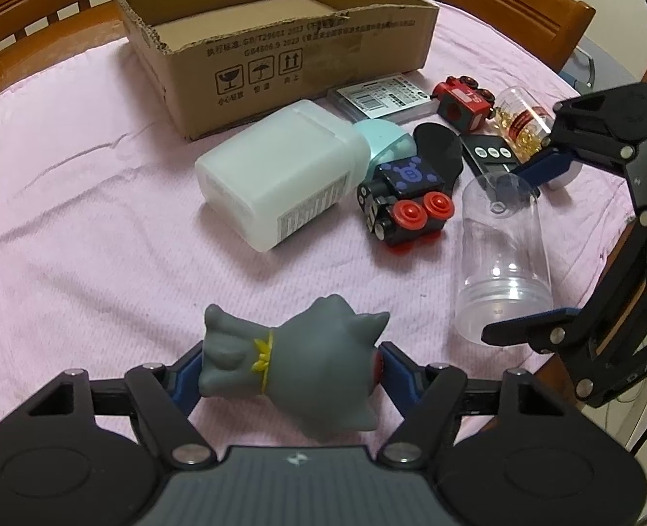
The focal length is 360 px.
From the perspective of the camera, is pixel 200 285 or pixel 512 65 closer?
pixel 200 285

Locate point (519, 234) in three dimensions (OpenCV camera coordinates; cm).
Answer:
(10.2, -1.5, 16.7)

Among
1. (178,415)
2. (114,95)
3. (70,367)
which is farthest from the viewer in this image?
(114,95)

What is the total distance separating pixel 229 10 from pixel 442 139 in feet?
1.037

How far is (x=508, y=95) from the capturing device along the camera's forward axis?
0.872ft

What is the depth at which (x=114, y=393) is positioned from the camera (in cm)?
8.2

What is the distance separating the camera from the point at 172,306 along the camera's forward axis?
173mm

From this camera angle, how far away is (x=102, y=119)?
0.796 ft

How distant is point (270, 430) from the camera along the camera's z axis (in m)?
0.148

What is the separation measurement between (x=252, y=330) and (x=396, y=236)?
3.84 inches

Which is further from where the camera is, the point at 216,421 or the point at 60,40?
the point at 60,40

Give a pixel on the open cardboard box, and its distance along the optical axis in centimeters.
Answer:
[282, 60], 22.1 centimeters

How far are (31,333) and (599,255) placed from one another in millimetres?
397

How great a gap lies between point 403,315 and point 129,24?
34.4 centimetres

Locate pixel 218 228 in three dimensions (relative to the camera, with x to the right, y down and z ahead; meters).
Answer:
(-0.060, -0.020, 0.200)

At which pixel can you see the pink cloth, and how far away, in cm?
(75, 209), 19.5 cm

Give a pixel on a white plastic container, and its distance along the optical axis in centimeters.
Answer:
(282, 175), 17.4 centimeters

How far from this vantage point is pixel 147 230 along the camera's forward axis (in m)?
0.194

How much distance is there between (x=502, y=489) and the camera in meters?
0.047

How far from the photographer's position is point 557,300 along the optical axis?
0.200 m
